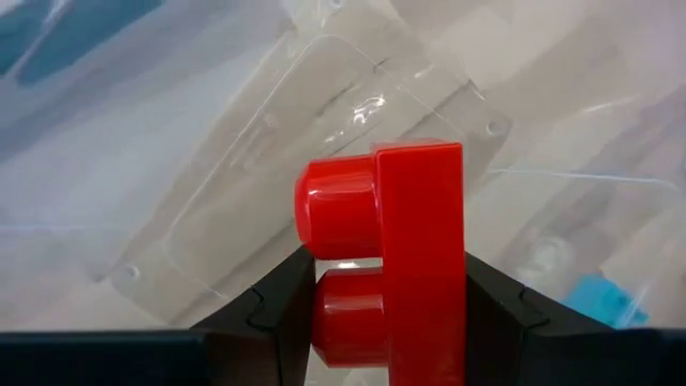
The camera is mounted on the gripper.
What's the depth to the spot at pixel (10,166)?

About 0.168 m

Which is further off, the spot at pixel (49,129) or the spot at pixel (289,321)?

The spot at pixel (49,129)

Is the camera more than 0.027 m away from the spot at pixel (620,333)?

Yes

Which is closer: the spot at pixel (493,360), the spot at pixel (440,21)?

The spot at pixel (493,360)

